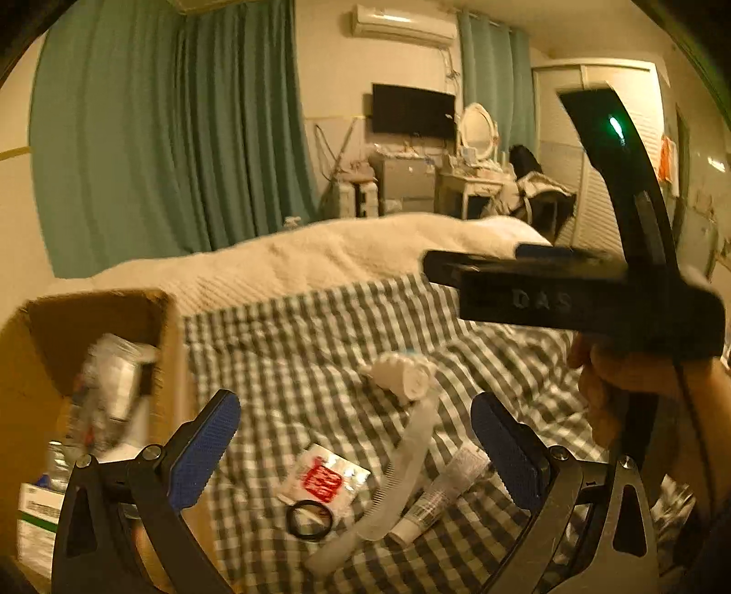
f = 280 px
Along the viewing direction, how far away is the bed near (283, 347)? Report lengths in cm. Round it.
Roughly 34 cm.
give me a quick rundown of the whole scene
A bedroom seen from a gripper camera, with a few small items such as a comb, a squeeze tube and a dark ring lying on a black and white checked cloth. An open cardboard box holding assorted items is on the left, and a hand holding a black device is on the right. Behind are green curtains, a wall-mounted screen, an air conditioner and a white dressing table with a mirror.
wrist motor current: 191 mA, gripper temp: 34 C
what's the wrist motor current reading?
191 mA
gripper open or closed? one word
Open
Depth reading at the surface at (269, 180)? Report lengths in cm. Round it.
Roughly 191 cm.
